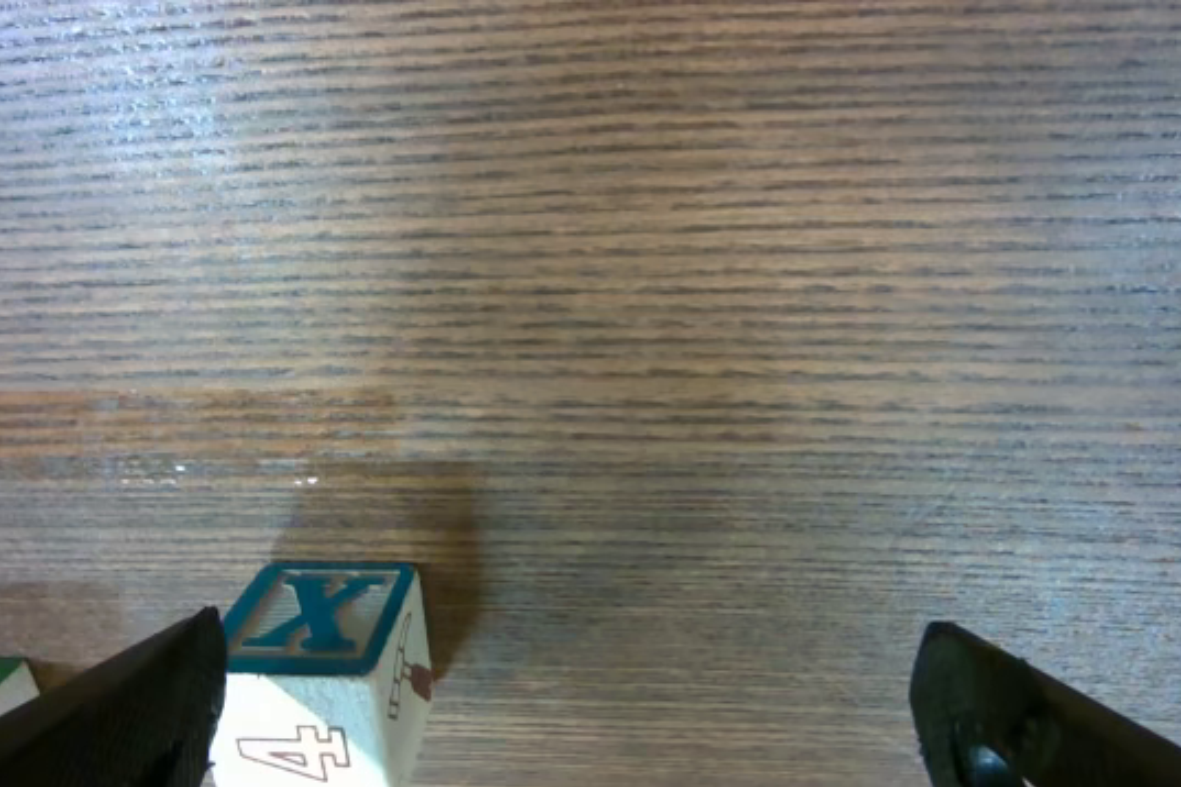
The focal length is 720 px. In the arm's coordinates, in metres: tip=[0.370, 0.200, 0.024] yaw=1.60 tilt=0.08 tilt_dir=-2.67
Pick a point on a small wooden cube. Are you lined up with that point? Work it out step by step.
Small wooden cube: pixel (328, 684)
Where the gripper would land: (576, 525)
Gap right in the picture ≈ -0.035 m
Gap up in the picture ≈ -0.011 m
Picture right, in the arm's axes = (cos(yaw), sin(yaw)) = (cos(1.60), sin(1.60)) = (-0.029, 1.000)
Picture up, in the arm's axes = (-sin(yaw), cos(yaw)) = (-1.000, -0.029)
Move = gap right × picture right + gap up × picture up = -0.035 × (-0.029, 1.000) + (-0.011) × (-1.000, -0.029) = (0.012, -0.035) m
Goal = tip + move = (0.370, 0.200) + (0.012, -0.035) = (0.382, 0.165) m
Distance to move = √(0.012² + (-0.035)²) = 0.037 m
Lined up (within 0.02 m)? 0.037 ≥ 0.02, so no
